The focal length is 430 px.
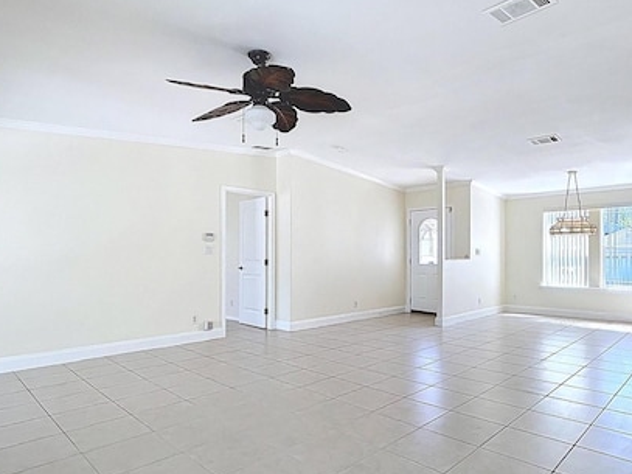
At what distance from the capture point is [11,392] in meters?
3.99

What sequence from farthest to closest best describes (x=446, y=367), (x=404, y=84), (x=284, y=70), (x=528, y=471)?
(x=446, y=367) → (x=404, y=84) → (x=284, y=70) → (x=528, y=471)

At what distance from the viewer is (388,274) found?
8471 millimetres

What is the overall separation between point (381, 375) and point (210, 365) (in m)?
1.86

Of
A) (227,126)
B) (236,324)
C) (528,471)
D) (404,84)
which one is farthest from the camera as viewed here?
(236,324)

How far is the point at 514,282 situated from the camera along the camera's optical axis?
29.3ft

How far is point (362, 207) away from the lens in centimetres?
796

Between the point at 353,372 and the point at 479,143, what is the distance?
332 cm

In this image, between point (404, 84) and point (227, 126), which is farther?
point (227, 126)

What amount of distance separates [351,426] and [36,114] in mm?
4372

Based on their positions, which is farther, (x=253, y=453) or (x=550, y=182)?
(x=550, y=182)

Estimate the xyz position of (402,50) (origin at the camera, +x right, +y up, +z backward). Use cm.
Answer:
(64, 134, -314)

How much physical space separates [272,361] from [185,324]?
1640 mm

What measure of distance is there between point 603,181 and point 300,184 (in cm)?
530

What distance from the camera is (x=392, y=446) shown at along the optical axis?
261 centimetres

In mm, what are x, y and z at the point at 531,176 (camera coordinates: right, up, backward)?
(3745, 1032, -7174)

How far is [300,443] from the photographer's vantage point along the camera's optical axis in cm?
271

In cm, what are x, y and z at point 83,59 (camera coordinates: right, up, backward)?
(-174, 133, -348)

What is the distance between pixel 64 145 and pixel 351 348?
4084 mm

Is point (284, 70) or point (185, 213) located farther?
point (185, 213)

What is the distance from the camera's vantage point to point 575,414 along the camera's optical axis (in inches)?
119

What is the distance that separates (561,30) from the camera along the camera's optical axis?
2.74 meters

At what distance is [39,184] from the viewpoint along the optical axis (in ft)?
16.2
